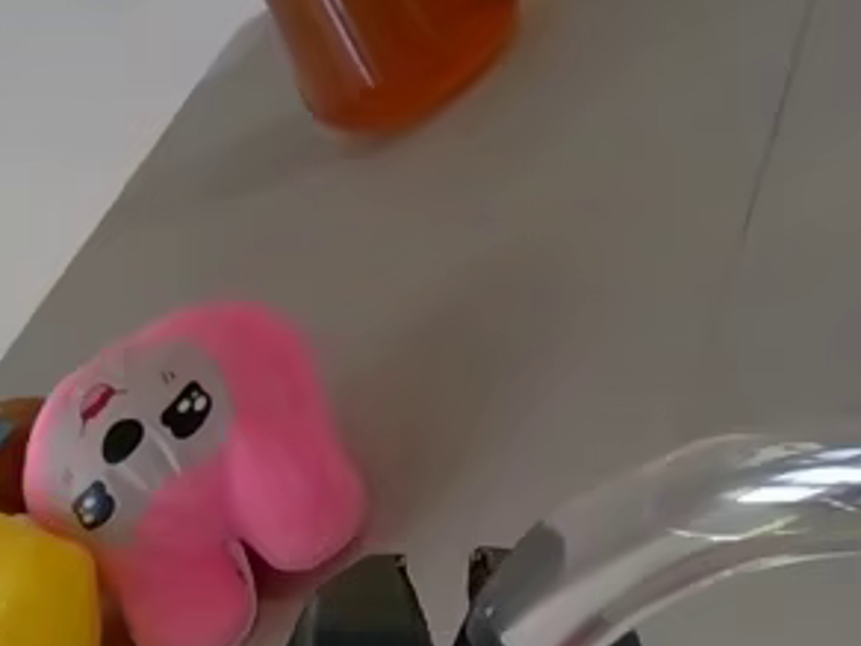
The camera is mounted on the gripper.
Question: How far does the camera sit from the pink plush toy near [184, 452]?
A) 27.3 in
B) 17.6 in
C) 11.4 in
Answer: C) 11.4 in

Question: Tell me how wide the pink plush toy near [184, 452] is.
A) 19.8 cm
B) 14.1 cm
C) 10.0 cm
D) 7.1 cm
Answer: D) 7.1 cm

